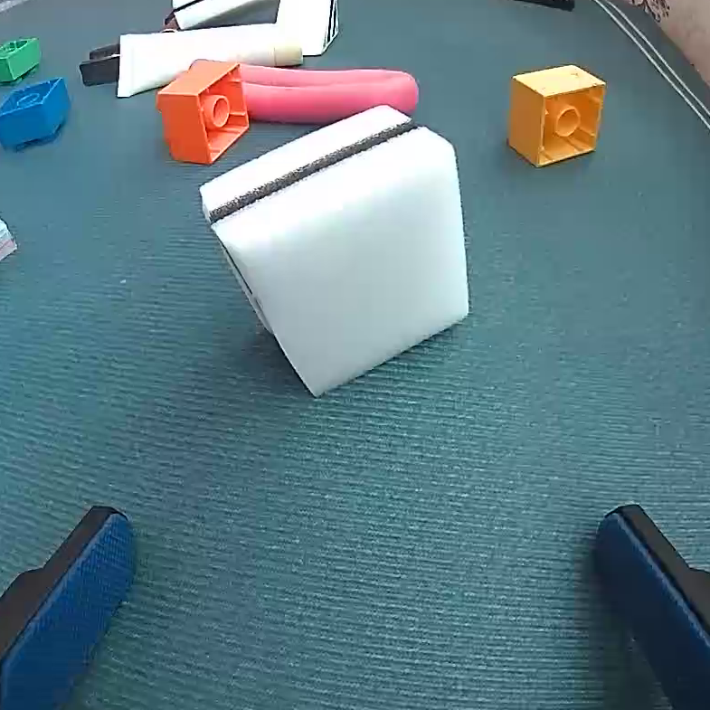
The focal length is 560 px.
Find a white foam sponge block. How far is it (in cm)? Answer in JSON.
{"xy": [345, 255], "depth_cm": 10.9}
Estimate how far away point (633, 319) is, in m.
0.149
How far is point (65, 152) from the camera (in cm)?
21.9
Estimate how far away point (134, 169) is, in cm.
20.5
